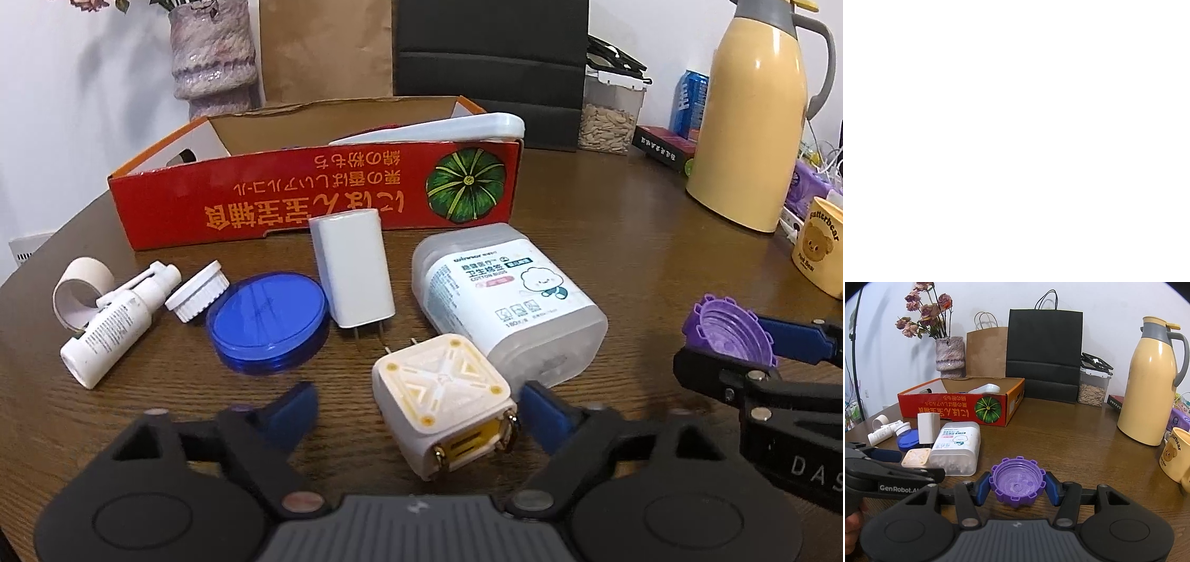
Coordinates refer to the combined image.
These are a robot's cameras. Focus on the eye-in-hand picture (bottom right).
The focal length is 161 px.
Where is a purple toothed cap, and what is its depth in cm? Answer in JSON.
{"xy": [1017, 482], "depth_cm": 14.2}
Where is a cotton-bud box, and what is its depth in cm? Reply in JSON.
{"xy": [957, 445], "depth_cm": 19.4}
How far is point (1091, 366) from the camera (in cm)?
45.6
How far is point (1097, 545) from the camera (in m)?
0.040
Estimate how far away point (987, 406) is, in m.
0.318
